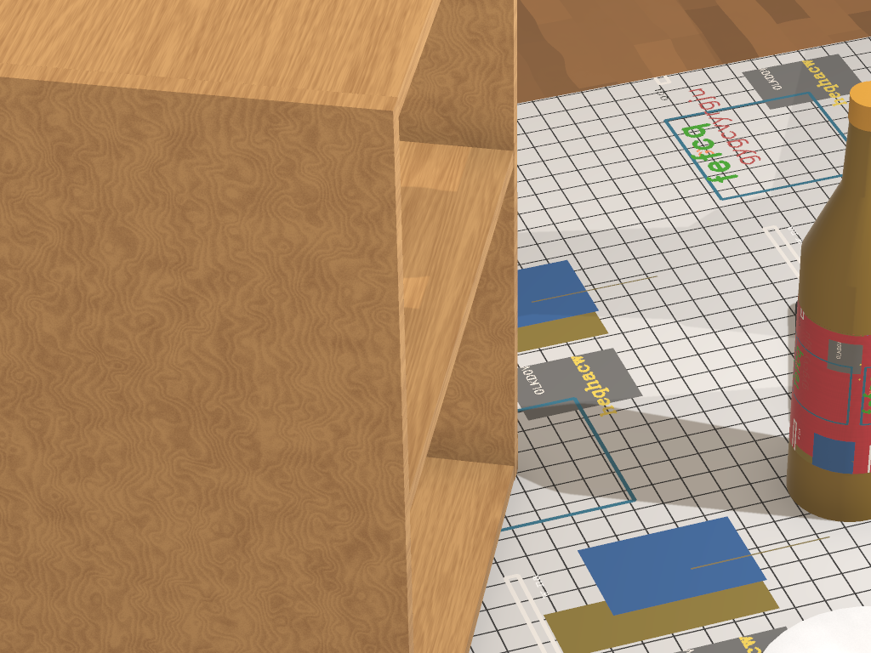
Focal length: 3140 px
What depth would a depth sensor at the camera report for pixel column 276, row 203 (cm)? Tell me briefly.
Answer:
It's about 153 centimetres away.
Depth of pixel column 421, row 521 from the viewer (cm)? Tell me briefly.
Answer:
I'd say 201 centimetres.
distance from camera to pixel column 294, row 556 (cm)? Tell me briefly.
Answer:
167 centimetres from the camera.
What is the depth value of pixel column 550, row 44 (cm)? Tell me briefly.
Answer:
414 centimetres, roughly.
